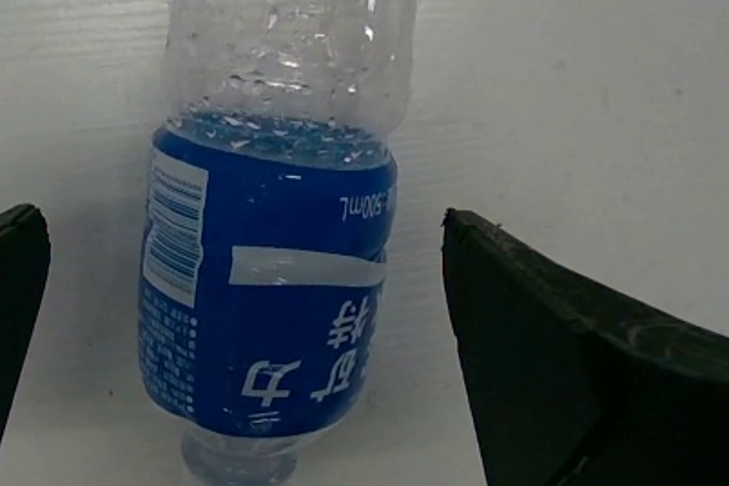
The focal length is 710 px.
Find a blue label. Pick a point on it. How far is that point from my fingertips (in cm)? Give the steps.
Where the fingertips would meet: pixel (241, 224), depth ≈ 14.9 cm
Blue label: pixel (263, 269), depth ≈ 15.6 cm
Forward = object depth - fingertip depth = 15.6 - 14.9 = 0.7 cm
Right of the fingertips ≈ 0.5 cm
Down from the fingertips ≈ 1.0 cm
Total distance = √(forward² + right² + down²) = √(0.7² + 0.5² + 1.0²) = 1.3 cm
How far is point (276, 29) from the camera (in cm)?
21.1
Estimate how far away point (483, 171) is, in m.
0.221
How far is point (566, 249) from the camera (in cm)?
22.7
